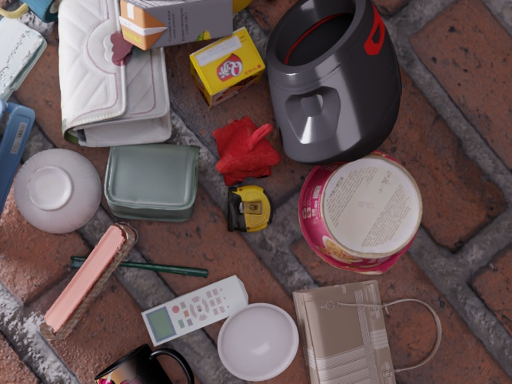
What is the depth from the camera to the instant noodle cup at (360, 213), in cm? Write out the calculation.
Edge pixels: (298, 213), (422, 213)
Physical size across the line of sight ≈ 17.1 cm
Size in the image = 422 - 298 = 124 px
Focal length ≈ 710 px
Distance = focal length * physical size / size in the image = 710 * 17.1 / 124 = 97.9 cm
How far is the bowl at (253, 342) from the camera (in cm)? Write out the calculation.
Edge pixels: (216, 342), (299, 342)
Physical size across the line of sight ≈ 11.3 cm
Size in the image = 299 - 216 = 83 px
Distance = focal length * physical size / size in the image = 710 * 11.3 / 83 = 96.7 cm
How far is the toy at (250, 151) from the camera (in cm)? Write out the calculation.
Edge pixels: (215, 166), (277, 150)
Physical size across the line of sight ≈ 8.5 cm
Size in the image = sqrt((277 - 215)^2 + (166 - 150)^2) = 64 px
Distance = focal length * physical size / size in the image = 710 * 8.5 / 64 = 94.3 cm
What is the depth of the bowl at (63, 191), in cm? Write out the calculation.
Edge pixels: (13, 190), (102, 190)
Physical size across the line of sight ≈ 12.0 cm
Size in the image = 102 - 13 = 89 px
Distance = focal length * physical size / size in the image = 710 * 12.0 / 89 = 95.7 cm
